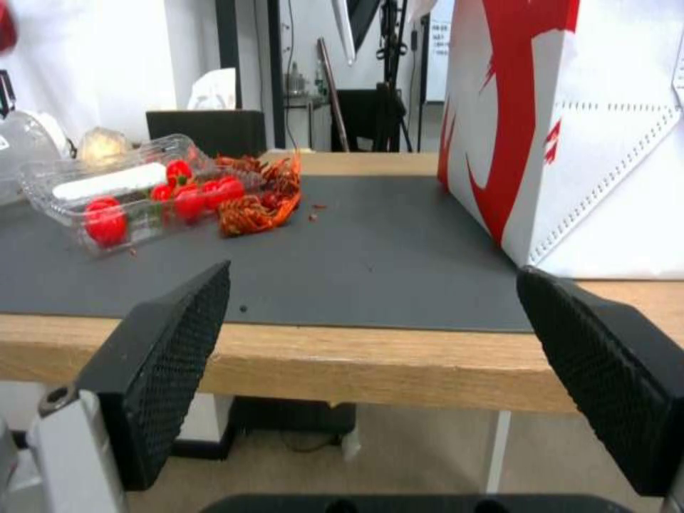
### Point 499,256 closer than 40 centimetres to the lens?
yep

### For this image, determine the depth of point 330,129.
273.9 centimetres

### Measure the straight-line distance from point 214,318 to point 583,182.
25.7 centimetres

